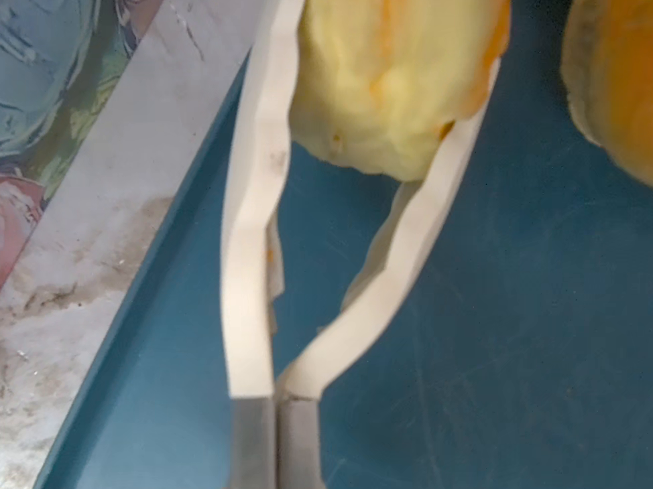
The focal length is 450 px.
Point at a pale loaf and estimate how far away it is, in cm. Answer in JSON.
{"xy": [399, 90], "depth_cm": 8.6}
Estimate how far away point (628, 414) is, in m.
0.149
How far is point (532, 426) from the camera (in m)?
0.148
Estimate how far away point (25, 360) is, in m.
0.153
